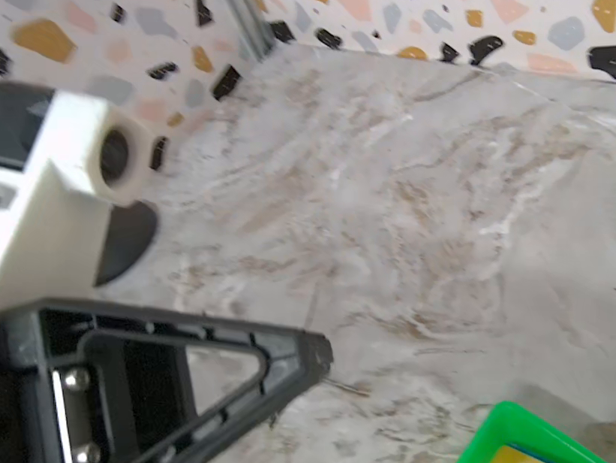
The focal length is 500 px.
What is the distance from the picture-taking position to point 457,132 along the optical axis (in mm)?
524

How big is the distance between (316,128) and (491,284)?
312mm

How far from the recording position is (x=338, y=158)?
1.892 ft

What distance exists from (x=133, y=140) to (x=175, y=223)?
1.346 ft

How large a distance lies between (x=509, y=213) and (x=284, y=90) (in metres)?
0.38

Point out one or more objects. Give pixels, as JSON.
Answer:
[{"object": "green tray", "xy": [566, 435]}]

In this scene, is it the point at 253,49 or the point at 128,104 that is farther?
the point at 253,49

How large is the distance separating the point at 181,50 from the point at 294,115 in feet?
0.71

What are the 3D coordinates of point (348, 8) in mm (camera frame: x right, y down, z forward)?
(59, -267, 691)

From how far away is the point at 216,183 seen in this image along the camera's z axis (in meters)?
0.64

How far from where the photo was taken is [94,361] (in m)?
0.16

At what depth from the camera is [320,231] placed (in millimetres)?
516

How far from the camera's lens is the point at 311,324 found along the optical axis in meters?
0.45

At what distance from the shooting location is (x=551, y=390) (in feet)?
1.05

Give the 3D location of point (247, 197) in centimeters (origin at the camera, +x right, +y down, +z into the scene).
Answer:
(-6.3, -3.3, 59.8)

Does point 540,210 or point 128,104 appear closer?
point 540,210

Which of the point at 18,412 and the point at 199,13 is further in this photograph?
the point at 199,13

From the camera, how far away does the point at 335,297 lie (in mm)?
455
